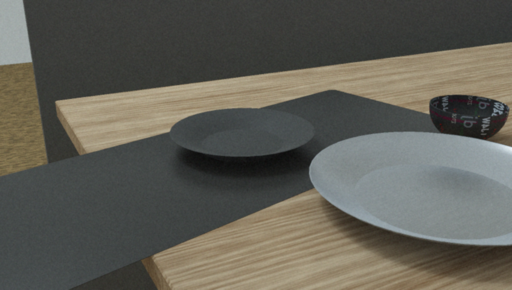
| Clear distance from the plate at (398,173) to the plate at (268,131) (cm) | 3.2 centimeters |
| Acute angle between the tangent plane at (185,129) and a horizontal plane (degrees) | 28 deg |
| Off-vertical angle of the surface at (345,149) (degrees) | 60 deg |
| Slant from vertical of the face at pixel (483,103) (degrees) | 5 deg |
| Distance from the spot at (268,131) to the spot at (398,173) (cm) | 20.1 centimeters |
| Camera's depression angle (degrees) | 21 deg |
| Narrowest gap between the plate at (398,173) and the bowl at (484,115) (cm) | 1.7 centimeters |
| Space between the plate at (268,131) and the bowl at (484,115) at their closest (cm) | 15.6 centimeters |
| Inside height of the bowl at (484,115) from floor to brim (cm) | 4.2 centimeters |
